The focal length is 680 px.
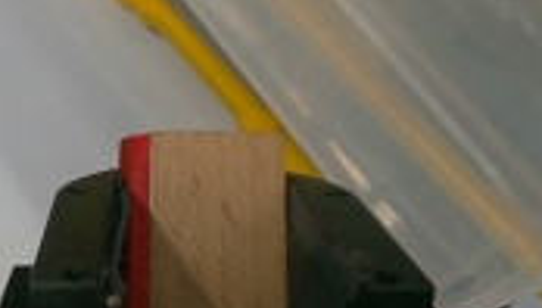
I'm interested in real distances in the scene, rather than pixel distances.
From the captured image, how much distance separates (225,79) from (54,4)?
12.7cm

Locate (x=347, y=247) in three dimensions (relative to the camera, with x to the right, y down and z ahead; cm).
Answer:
(0.9, 1.1, 8.5)

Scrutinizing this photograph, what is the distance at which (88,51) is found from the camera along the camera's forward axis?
0.406m

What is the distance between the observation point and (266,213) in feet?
0.318

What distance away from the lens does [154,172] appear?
3.76 inches

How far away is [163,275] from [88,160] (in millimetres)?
297

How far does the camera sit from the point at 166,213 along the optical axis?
0.094 metres

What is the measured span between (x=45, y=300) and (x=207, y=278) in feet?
0.090

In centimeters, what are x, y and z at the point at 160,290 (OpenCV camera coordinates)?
(-1.5, 1.9, 9.2)

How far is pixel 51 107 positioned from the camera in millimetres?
386

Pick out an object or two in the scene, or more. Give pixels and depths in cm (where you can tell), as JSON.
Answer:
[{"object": "pulled-out clear drawer", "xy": [468, 42]}, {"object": "wooden block", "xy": [219, 250], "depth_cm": 9.4}]

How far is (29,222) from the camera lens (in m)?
0.354

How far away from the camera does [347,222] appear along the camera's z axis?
92 mm

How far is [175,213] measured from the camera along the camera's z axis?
95mm
